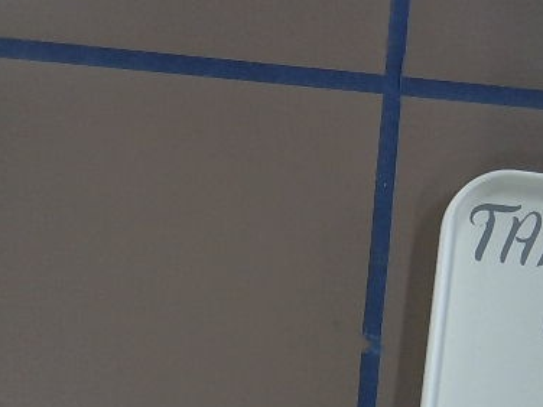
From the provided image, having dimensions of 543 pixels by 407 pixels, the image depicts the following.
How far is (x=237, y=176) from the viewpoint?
0.349m

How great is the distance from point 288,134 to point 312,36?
0.171 ft

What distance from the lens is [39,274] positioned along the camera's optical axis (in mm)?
345

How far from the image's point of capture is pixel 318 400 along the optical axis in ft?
1.135

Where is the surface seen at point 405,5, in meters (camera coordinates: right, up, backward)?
(0.070, 0.103, -0.355)

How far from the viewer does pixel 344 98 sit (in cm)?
35.2

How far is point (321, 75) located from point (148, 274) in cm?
13.6

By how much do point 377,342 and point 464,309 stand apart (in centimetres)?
4.9

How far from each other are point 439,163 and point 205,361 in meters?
0.160

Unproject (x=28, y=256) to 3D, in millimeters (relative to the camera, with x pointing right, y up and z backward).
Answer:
(-123, -27, -345)

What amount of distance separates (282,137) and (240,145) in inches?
0.86

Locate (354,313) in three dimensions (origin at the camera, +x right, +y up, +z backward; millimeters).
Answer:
(44, -58, -348)

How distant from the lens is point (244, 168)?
350 millimetres

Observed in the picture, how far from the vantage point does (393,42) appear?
13.94 inches

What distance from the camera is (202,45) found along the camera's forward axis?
0.351 metres

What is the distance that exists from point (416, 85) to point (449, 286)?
107 millimetres

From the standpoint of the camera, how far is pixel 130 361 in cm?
34.4

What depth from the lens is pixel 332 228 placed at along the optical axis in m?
0.350
